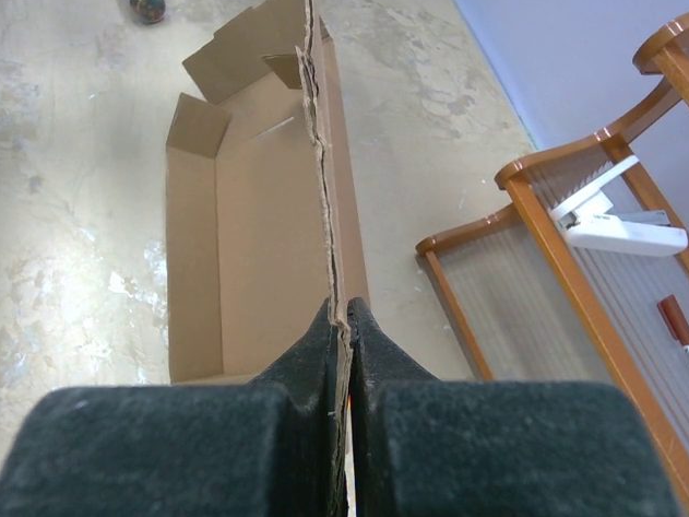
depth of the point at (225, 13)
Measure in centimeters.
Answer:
62.8 centimeters
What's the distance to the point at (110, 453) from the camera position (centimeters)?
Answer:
3.1 centimeters
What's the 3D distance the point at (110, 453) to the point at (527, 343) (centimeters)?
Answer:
51.9 centimeters
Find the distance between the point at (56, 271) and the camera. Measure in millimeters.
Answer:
457 millimeters
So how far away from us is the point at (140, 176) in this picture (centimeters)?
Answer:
51.2 centimeters
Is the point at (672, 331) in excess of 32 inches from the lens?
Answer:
No
